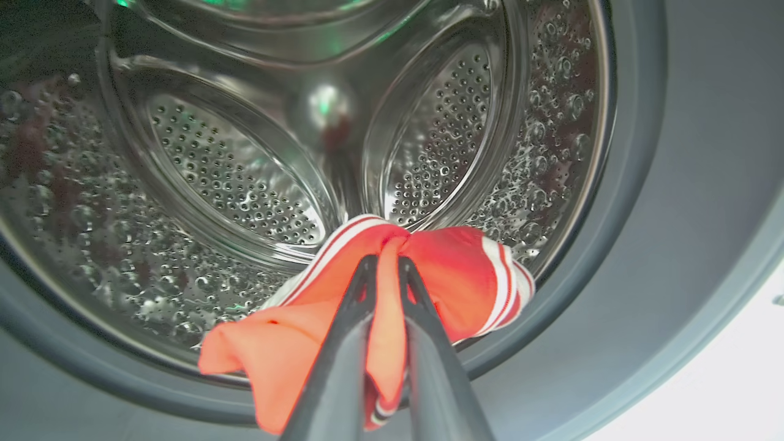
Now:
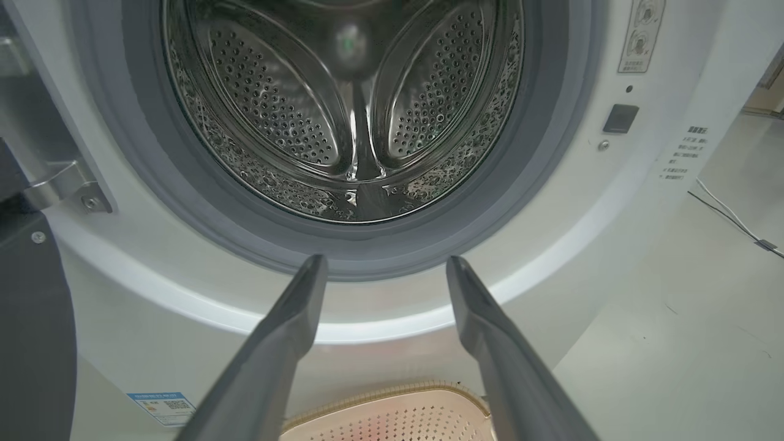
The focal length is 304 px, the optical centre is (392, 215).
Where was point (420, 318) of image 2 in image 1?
out of view
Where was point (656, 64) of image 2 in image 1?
out of view
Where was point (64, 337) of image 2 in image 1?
out of view
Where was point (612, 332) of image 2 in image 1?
hidden
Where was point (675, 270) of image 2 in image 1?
hidden
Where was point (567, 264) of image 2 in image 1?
out of view
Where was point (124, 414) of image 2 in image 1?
out of view
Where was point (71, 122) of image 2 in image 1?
out of view
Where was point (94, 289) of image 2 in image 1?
out of view
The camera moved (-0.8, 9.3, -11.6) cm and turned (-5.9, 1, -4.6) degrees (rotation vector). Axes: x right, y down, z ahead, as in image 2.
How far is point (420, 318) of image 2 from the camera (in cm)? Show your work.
In image 1: out of view, so can't triangulate
Estimated depth ≈ 33.2 cm
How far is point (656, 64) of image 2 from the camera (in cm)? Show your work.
In image 1: out of view, so can't triangulate
Estimated depth ≈ 20.1 cm
